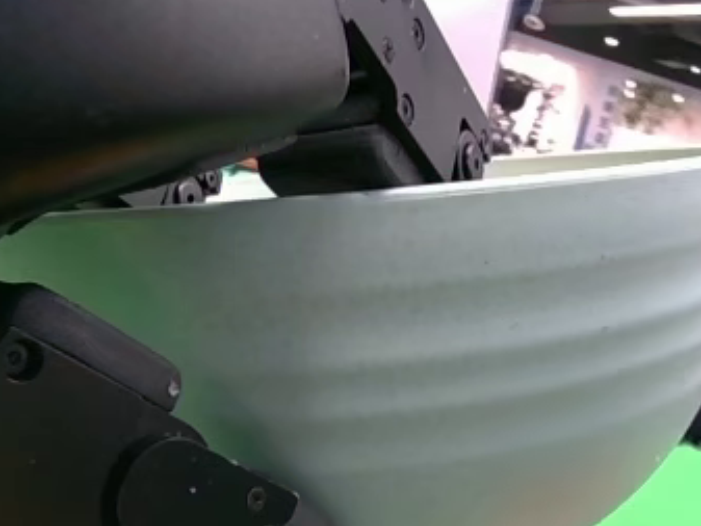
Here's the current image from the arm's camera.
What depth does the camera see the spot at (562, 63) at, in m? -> 5.418 m.
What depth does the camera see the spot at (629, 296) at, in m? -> 0.154 m.
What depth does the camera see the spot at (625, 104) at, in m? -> 5.335 m.
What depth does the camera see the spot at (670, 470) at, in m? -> 0.730 m.
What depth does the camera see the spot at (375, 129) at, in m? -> 0.143 m.
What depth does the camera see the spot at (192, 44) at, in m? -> 0.090 m.
